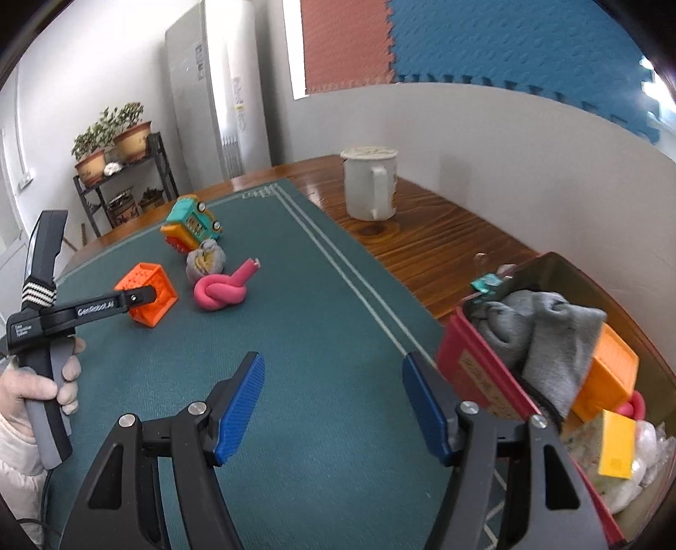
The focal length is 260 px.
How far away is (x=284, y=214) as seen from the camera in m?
0.42

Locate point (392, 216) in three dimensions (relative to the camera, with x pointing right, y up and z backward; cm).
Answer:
(9.2, 11.4, -38.6)

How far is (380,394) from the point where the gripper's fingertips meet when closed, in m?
0.07

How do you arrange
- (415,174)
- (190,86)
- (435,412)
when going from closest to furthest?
(435,412)
(415,174)
(190,86)

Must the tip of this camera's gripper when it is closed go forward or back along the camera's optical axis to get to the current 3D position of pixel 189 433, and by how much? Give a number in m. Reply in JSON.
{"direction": "back", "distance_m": 0.070}

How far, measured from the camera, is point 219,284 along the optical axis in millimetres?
250

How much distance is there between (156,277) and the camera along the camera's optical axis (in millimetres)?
251

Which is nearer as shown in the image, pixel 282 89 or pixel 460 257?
pixel 460 257

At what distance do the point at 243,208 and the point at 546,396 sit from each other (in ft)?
1.70

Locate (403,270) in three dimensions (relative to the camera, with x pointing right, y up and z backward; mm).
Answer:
(78, 22, -283)

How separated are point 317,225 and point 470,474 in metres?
0.36

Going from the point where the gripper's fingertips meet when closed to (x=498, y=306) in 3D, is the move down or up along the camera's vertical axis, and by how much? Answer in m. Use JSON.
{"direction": "up", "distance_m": 0.026}

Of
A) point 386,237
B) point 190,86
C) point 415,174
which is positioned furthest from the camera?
point 190,86

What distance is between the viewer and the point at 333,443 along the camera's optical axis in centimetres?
15.1

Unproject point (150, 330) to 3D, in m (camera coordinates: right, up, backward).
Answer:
(-0.211, -0.047, -0.245)

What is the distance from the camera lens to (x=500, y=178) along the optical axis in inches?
12.15

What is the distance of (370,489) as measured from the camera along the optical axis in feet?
0.41

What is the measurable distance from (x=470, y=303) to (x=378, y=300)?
0.10m

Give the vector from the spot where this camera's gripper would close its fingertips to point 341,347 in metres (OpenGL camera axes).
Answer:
(0.006, -0.011, -0.083)

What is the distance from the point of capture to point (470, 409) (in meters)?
0.07

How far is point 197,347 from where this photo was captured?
0.734 feet

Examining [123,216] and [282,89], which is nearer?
[282,89]

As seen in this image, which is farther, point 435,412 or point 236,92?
point 236,92

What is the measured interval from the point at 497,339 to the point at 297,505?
16.3 centimetres

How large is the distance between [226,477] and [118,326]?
0.829 ft

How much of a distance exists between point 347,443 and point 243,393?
9.9 centimetres

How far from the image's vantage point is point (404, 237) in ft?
1.10
